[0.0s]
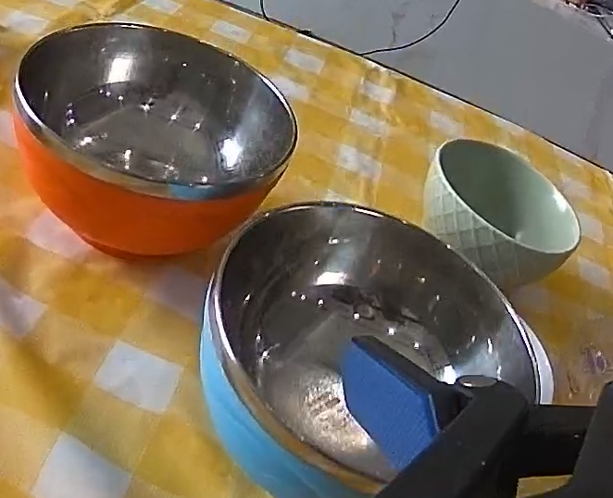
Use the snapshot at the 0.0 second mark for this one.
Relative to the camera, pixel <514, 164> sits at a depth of 42cm.
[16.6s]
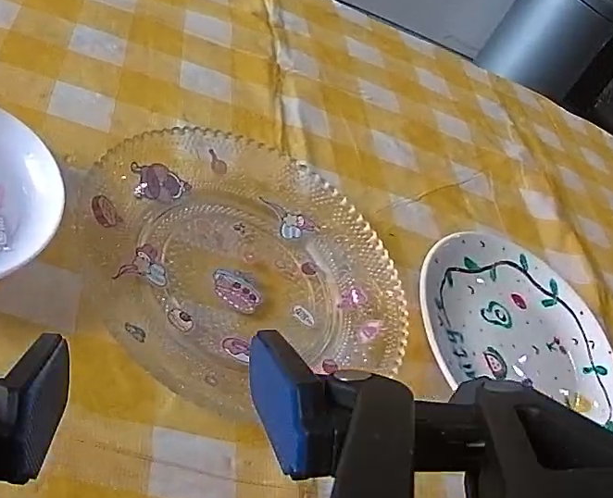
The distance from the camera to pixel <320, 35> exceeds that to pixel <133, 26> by 11cm.
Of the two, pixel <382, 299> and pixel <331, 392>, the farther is pixel <382, 299>.
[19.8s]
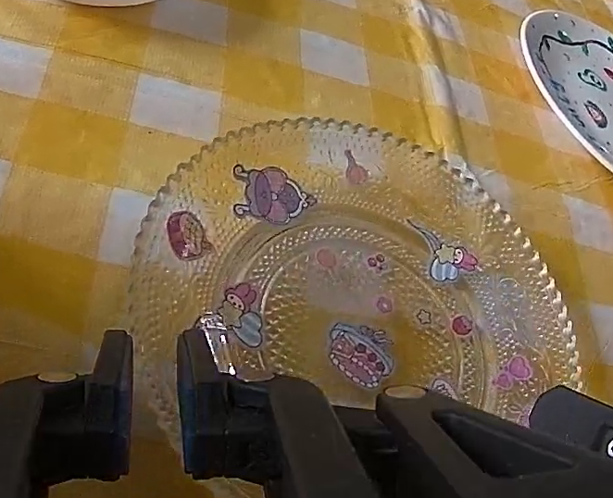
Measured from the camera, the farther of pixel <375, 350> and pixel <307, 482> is pixel <375, 350>.
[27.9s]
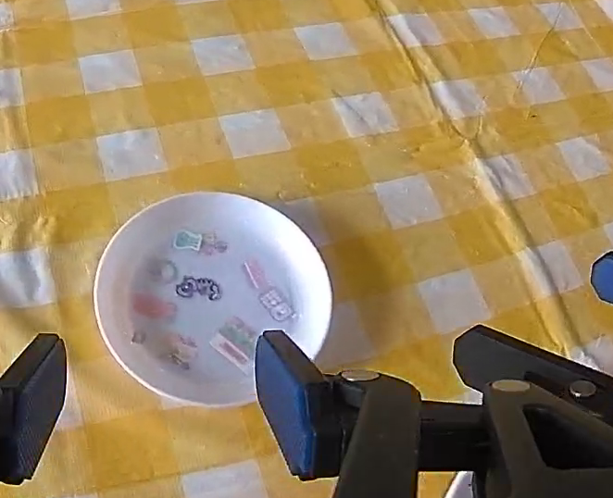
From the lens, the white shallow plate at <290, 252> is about 30cm away.
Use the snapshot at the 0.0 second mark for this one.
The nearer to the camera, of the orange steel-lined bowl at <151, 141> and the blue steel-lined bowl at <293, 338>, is the blue steel-lined bowl.
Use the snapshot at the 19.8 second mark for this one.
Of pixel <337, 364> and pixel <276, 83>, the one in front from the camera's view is pixel <337, 364>.
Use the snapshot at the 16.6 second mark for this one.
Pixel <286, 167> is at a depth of 33cm.
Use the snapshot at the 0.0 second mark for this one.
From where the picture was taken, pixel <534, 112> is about 162cm away.
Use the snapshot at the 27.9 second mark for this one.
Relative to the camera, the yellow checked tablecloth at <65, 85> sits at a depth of 34cm.
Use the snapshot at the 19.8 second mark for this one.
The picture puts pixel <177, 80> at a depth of 24cm.
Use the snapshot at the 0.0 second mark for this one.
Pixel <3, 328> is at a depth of 26cm.
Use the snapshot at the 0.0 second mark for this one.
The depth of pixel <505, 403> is 10cm.
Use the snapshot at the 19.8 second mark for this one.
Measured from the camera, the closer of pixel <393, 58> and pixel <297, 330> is pixel <297, 330>.
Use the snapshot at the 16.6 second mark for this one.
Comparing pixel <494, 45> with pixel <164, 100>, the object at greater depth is pixel <494, 45>.
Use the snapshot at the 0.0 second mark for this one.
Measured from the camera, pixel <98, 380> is 26cm away.
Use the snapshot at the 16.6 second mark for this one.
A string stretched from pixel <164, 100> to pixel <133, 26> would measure 6cm.
